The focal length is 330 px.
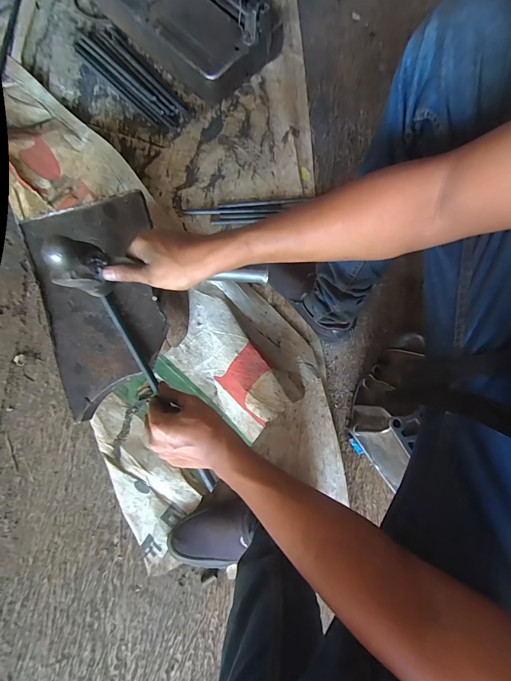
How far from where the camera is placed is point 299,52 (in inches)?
34.00

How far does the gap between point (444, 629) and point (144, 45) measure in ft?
3.931

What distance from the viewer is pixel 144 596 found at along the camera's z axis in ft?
1.955

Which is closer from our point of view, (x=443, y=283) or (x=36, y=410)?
(x=443, y=283)

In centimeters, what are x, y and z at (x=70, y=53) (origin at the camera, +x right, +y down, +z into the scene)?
(-47.1, -73.1, 83.7)

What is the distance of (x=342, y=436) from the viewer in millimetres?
654

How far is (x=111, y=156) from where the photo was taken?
690 millimetres

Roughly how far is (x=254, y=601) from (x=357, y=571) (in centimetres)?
18.8

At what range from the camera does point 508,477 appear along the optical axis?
311 millimetres

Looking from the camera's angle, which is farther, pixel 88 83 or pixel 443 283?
pixel 88 83

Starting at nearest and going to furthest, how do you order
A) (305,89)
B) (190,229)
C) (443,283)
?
(443,283) → (190,229) → (305,89)

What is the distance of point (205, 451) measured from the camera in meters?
0.377

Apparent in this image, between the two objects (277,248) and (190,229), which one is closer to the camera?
(277,248)

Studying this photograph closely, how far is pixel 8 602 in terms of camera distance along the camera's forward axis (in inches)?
23.40

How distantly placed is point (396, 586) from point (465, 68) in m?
0.432

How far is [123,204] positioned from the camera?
1.606 feet

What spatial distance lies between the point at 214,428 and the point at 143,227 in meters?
0.317

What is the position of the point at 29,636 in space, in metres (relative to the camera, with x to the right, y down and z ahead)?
(-0.400, 0.523, 0.582)

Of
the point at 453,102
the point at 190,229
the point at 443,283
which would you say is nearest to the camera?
the point at 453,102

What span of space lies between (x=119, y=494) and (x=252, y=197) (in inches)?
26.89

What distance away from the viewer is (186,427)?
15.02 inches

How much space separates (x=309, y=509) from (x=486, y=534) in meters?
0.161

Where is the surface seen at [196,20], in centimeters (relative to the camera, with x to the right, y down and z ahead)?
(-14.0, -76.1, 78.2)
